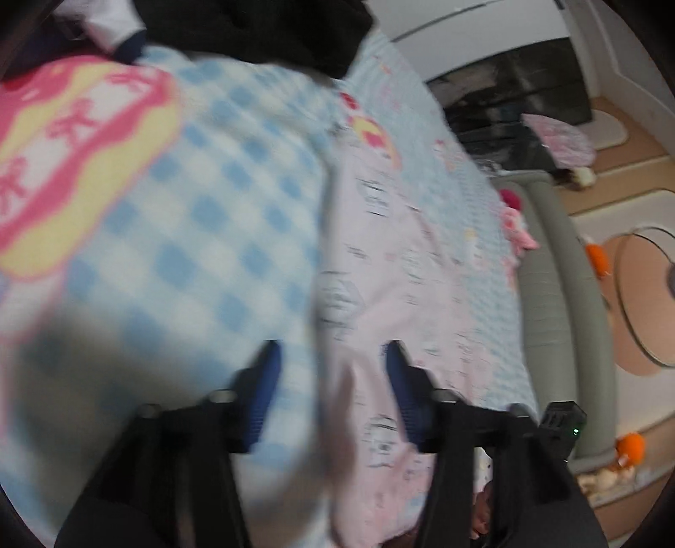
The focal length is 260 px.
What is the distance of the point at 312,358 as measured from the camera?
126 mm

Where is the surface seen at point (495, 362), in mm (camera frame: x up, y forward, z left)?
(-186, 473, -367)

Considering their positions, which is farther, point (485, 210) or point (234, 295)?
point (485, 210)

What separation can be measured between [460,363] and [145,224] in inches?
15.19

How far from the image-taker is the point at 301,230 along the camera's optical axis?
0.464ft

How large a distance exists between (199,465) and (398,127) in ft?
1.657

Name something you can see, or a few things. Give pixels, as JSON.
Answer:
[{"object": "grey padded rail", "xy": [556, 304]}, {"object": "floor", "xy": [624, 139]}]

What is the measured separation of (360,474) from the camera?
0.118m

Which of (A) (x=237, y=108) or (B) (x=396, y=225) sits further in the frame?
(B) (x=396, y=225)

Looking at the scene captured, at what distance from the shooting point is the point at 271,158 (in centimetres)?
13.3

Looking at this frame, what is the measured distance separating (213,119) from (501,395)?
0.639 m

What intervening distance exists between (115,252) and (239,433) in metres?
0.070

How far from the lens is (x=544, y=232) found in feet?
3.110

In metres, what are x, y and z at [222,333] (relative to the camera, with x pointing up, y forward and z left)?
(-0.021, 0.092, 0.042)

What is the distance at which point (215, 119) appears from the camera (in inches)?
4.11

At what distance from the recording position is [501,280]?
677mm

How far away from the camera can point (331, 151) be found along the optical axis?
0.180 meters

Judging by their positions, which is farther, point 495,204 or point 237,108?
point 495,204
